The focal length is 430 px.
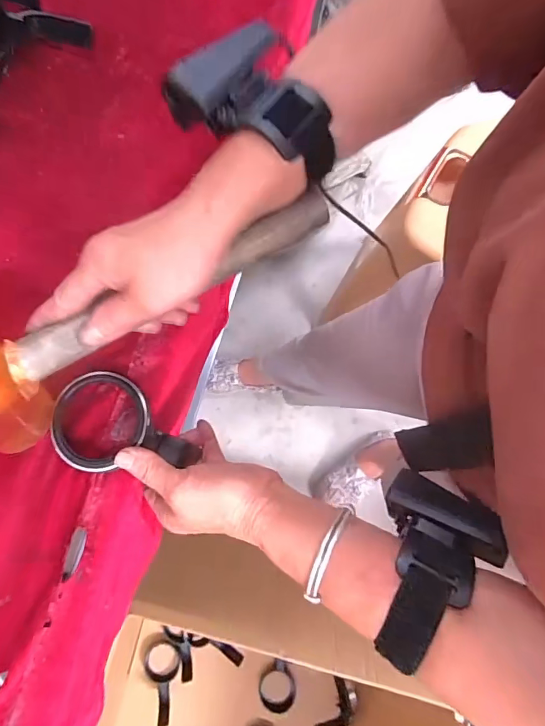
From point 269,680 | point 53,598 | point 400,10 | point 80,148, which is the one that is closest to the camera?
point 400,10

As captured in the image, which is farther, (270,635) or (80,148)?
(270,635)

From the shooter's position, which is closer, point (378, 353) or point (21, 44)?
point (21, 44)

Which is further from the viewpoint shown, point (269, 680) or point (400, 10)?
point (269, 680)

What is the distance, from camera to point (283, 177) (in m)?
0.23

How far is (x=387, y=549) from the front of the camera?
0.881 ft

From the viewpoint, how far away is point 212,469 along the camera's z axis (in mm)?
292

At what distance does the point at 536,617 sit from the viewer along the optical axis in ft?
0.75

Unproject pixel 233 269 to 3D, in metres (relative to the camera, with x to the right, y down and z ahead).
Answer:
(-0.029, -0.064, 0.278)

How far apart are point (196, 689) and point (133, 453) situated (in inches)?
32.50

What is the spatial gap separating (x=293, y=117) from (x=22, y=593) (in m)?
0.34

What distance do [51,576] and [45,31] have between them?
489 mm

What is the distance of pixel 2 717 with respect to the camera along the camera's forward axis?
0.27 meters

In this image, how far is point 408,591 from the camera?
0.25 m

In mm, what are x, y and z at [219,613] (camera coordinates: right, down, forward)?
(-83, 335, 613)

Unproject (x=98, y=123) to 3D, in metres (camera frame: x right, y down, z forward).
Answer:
(-0.169, -0.231, 0.374)

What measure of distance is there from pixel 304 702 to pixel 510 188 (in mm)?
1070

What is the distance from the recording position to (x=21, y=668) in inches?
10.96

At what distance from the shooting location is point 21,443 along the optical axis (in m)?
0.28

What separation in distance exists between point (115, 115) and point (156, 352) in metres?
0.24

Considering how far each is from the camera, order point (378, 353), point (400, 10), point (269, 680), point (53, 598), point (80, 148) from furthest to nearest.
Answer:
point (269, 680) → point (378, 353) → point (80, 148) → point (53, 598) → point (400, 10)

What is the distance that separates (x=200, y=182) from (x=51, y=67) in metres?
0.30

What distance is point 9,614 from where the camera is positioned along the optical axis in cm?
28.2
